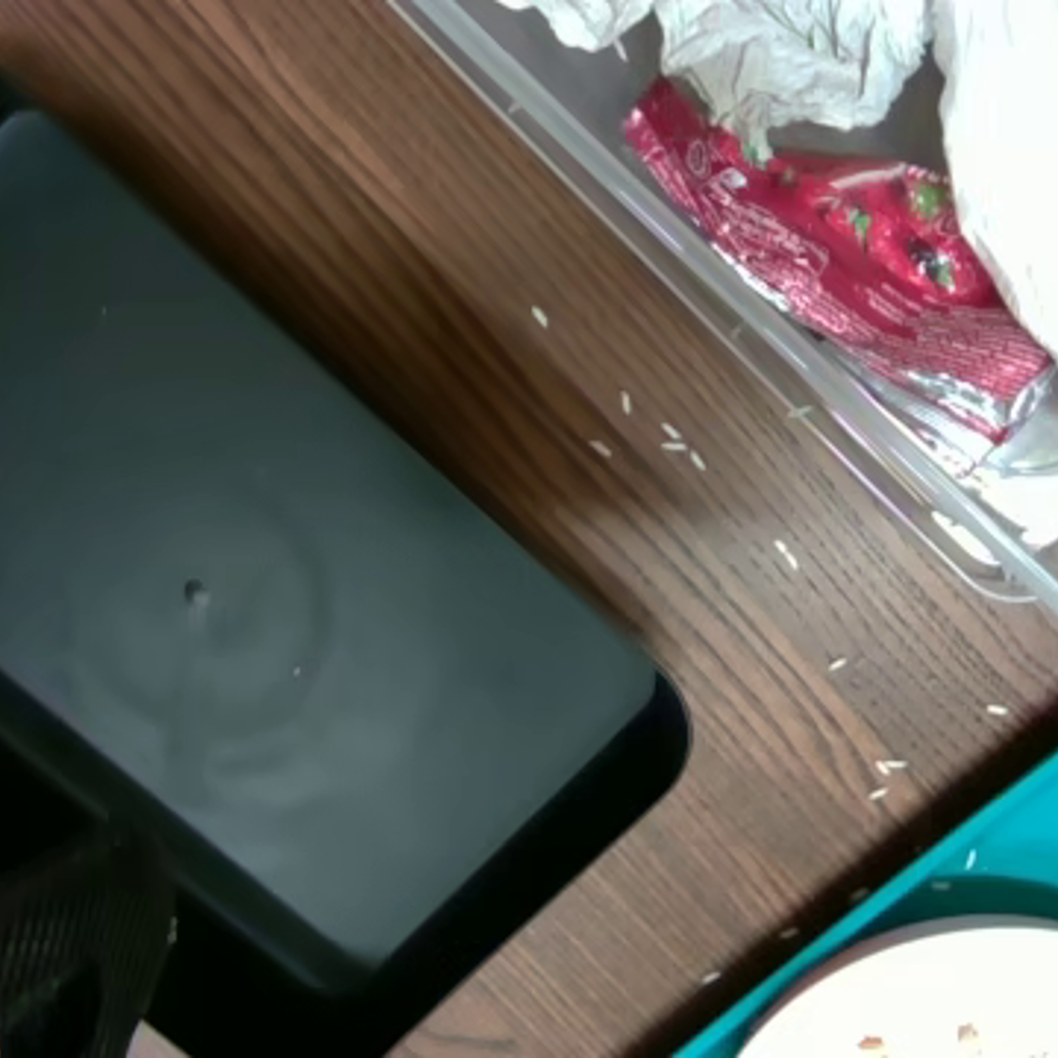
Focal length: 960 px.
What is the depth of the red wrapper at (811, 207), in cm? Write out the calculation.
Real size ~ 12.1 cm
Endpoints: (650, 92), (1047, 375)
Apparent size = sqrt((1047 - 650)**2 + (375 - 92)**2) = 488 px
Distance = focal length * real size / apparent size = 960 * 12.1 / 488 = 23.8 cm
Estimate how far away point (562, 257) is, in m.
0.27
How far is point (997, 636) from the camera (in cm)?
28.7
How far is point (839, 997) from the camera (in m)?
0.30
